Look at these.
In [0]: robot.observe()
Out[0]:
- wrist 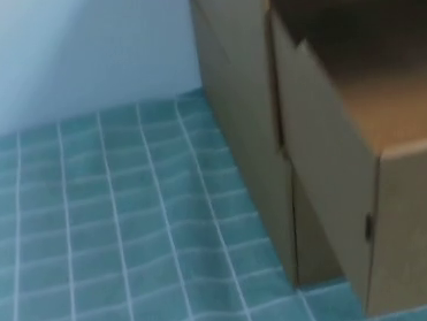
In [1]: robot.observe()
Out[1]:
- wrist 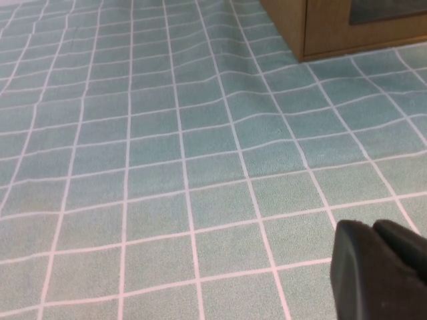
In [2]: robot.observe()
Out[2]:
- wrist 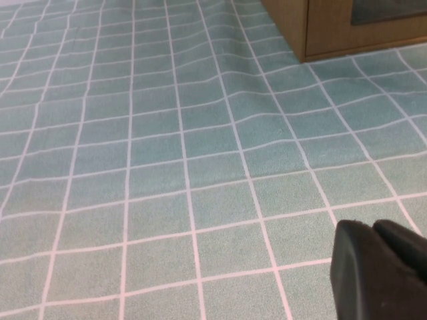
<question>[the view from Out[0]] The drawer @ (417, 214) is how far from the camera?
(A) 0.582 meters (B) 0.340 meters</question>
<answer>(B)</answer>
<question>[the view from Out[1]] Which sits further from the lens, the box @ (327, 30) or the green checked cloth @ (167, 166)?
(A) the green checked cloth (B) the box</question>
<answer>(B)</answer>
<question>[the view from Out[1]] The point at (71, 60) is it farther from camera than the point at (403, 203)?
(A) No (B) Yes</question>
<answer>(B)</answer>
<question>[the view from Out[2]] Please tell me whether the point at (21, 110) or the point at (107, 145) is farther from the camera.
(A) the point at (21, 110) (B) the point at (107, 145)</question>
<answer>(A)</answer>
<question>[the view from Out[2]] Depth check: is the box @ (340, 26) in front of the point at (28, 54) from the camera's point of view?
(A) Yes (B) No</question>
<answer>(A)</answer>
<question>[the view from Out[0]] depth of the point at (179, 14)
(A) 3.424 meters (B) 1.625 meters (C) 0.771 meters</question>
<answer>(C)</answer>
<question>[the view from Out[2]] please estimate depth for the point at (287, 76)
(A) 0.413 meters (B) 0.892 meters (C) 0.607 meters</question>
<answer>(A)</answer>
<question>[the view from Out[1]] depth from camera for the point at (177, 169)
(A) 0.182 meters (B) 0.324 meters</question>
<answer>(B)</answer>
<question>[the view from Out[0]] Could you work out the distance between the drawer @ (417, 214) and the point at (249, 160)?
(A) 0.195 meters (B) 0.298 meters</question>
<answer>(B)</answer>
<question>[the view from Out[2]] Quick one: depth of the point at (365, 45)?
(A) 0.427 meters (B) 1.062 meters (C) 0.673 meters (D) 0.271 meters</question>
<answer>(A)</answer>
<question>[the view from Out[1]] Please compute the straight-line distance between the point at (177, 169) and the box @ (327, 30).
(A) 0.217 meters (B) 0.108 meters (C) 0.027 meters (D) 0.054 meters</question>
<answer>(A)</answer>
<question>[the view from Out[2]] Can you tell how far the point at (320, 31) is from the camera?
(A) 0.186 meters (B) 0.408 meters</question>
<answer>(B)</answer>
